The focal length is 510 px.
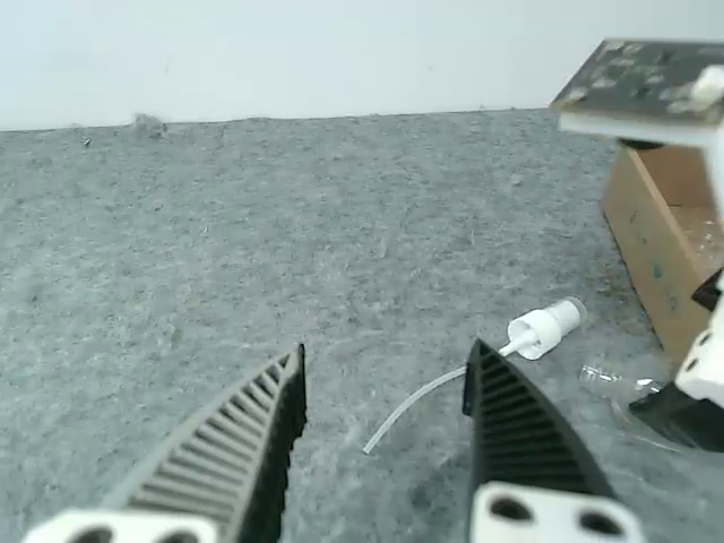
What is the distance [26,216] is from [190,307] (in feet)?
0.481

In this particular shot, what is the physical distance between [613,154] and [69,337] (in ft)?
1.134

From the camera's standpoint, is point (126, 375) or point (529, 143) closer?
point (126, 375)

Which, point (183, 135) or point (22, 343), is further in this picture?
point (183, 135)

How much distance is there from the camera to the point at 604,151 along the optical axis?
1.116ft

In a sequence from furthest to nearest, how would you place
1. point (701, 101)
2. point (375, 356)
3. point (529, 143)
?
point (529, 143) → point (375, 356) → point (701, 101)

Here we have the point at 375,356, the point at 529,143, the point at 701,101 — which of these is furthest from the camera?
the point at 529,143

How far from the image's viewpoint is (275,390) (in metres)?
0.107

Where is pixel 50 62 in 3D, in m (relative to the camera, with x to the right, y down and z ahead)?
(-0.259, -0.178, 0.426)

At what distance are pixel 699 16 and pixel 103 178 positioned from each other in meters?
0.465

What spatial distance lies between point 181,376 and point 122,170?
0.180 meters

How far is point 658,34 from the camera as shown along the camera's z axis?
40.7 cm

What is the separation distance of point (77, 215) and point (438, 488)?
0.276 metres

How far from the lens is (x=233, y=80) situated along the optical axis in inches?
17.11

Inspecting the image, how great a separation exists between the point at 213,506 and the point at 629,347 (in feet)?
0.752

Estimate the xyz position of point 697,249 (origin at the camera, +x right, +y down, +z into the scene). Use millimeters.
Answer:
(191, -15, 289)

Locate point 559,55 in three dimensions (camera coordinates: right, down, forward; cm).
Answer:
(16.3, -17.9, 41.9)

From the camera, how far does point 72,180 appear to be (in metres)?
0.354

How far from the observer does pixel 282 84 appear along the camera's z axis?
436 millimetres

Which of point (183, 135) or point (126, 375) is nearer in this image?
point (126, 375)

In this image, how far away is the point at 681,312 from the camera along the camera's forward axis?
230 millimetres

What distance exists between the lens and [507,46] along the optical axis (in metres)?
0.415

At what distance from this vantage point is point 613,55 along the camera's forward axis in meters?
0.130
